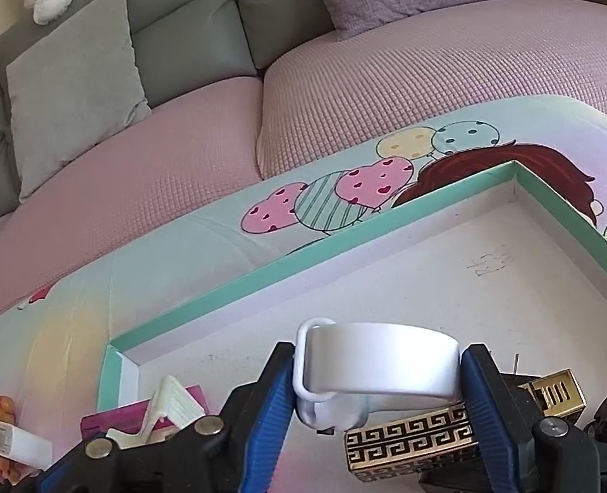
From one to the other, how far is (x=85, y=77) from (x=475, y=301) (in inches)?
34.78

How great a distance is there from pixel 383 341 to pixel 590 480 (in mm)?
62

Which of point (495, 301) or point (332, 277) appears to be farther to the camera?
point (332, 277)

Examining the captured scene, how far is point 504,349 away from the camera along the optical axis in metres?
0.16

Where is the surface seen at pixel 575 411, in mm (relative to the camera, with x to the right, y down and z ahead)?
(87, 55, 96)

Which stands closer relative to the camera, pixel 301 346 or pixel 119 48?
pixel 301 346

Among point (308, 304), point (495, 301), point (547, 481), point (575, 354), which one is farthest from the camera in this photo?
point (308, 304)

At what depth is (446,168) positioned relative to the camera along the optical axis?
0.27 metres

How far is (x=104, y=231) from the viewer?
17.94 inches

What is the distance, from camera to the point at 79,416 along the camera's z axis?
24.4 cm

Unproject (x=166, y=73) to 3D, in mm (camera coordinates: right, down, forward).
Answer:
(-333, -395, 803)

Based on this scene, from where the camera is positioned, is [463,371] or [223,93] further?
[223,93]

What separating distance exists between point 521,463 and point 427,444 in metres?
0.06

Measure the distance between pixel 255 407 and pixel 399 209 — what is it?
0.516ft

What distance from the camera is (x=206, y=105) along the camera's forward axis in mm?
675

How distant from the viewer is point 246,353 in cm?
22.4

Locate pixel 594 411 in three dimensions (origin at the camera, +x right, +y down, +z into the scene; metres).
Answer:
(0.122, 0.073, 0.122)

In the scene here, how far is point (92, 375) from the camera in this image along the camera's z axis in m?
0.27

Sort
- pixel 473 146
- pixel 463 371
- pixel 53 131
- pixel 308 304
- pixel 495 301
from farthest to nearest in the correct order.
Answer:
pixel 53 131 → pixel 473 146 → pixel 308 304 → pixel 495 301 → pixel 463 371

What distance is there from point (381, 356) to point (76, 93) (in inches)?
35.17

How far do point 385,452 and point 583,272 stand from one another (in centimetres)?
14.5

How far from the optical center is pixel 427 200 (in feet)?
0.70

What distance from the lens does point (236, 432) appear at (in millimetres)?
78
